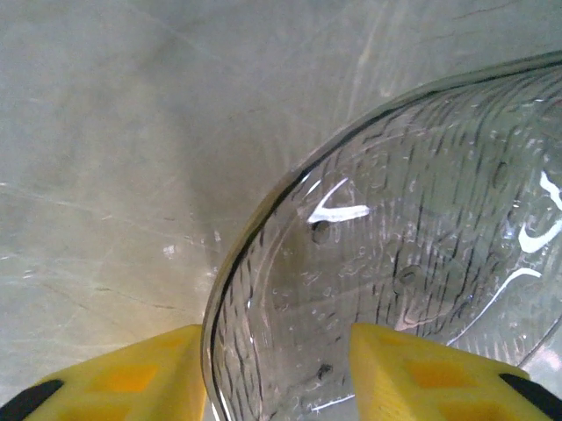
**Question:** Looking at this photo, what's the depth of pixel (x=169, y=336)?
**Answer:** It's 81 mm away.

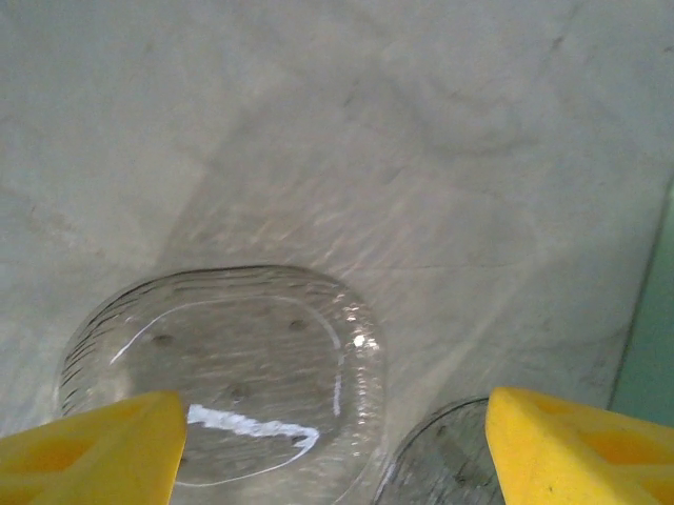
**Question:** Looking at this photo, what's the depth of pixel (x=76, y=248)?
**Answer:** It's 170 mm away.

